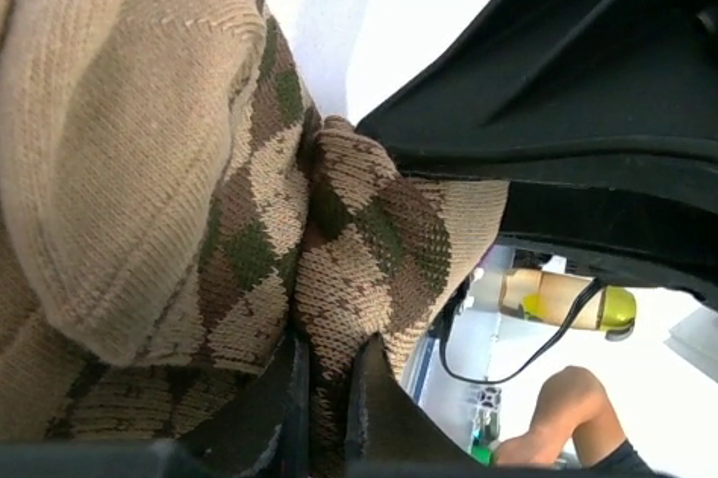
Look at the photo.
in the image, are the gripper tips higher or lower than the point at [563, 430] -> higher
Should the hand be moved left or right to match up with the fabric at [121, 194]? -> left
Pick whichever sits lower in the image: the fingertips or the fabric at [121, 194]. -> the fingertips
